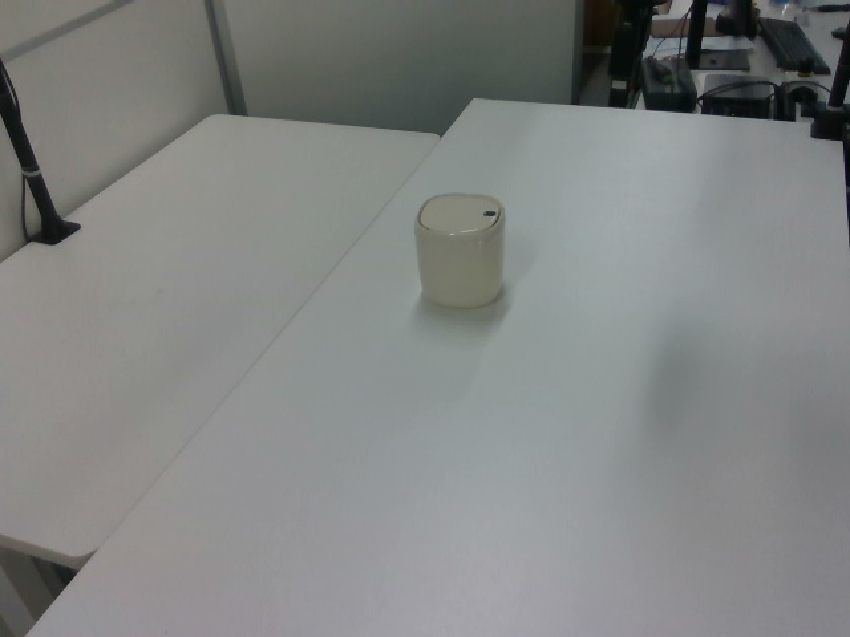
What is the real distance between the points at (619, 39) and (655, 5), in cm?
5.8
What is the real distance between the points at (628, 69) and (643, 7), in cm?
7.0
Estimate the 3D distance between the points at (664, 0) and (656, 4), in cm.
1.2
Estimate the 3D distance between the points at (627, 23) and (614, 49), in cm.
3.3
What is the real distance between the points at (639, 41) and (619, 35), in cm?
4.5
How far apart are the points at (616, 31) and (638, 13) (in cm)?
3.8
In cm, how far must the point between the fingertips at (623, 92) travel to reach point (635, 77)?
4.4
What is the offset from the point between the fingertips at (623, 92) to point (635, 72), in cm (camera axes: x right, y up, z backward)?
2.1, 3.2, -2.4
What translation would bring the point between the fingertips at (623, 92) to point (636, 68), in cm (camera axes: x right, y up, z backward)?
2.2, 3.6, -2.0
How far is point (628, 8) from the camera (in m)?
0.920
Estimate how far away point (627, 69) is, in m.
0.924
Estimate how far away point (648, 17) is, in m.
0.962
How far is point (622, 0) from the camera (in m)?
0.920
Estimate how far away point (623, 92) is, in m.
0.957
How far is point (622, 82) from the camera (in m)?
0.952
